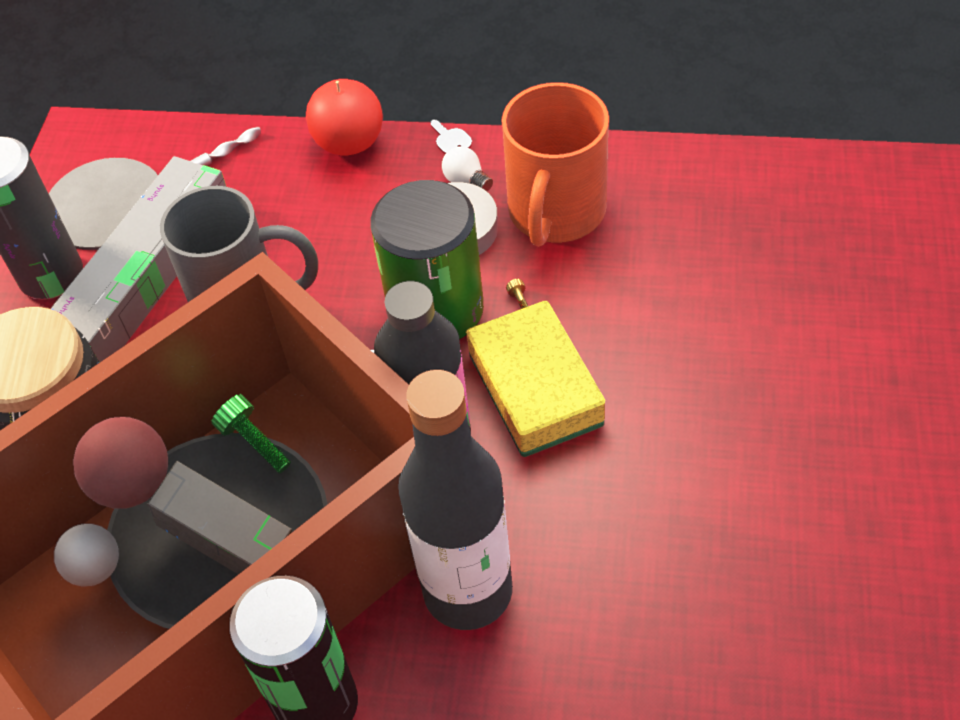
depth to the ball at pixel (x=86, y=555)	31.7 inches
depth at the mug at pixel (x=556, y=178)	37.7 inches
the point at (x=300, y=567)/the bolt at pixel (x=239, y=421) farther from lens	the bolt at pixel (x=239, y=421)
